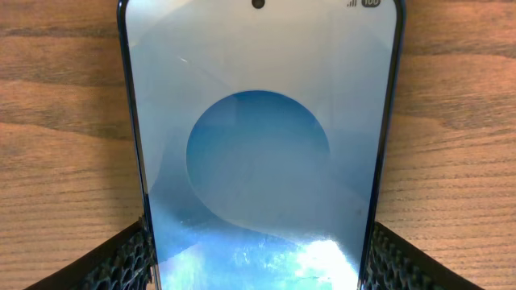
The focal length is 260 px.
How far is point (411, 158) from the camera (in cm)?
8.7
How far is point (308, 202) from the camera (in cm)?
8.4
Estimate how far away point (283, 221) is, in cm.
8.6
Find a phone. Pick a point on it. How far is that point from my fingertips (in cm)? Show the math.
Where the fingertips would meet: pixel (257, 238), depth ~ 9.5 cm
Phone: pixel (260, 76), depth ~ 7.2 cm
Forward = object depth - fingertip depth = 7.2 - 9.5 = -2.3 cm
Right of the fingertips ~ 0.1 cm
Down from the fingertips ~ -5.3 cm
Straight-line distance = sqrt(forward**2 + right**2 + down**2) = sqrt((-2.3)**2 + 0.1**2 + (-5.3)**2) = 5.8 cm
